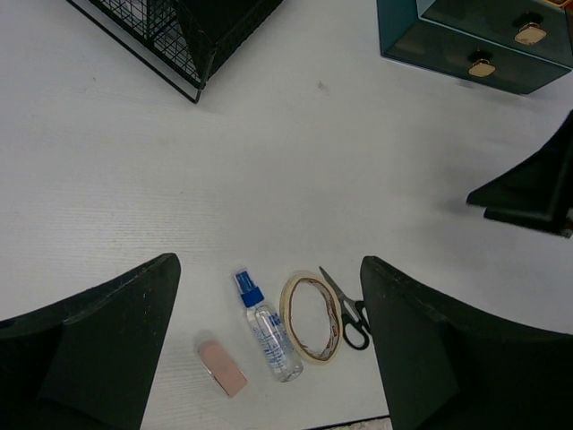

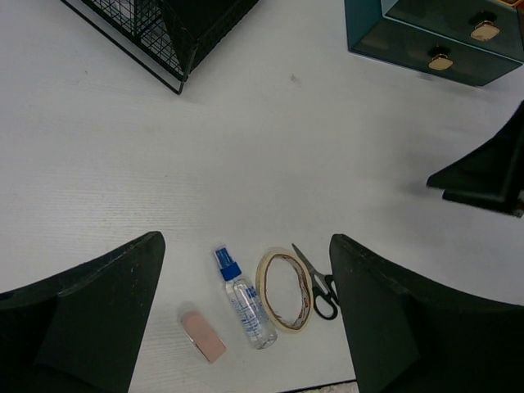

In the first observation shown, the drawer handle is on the right.
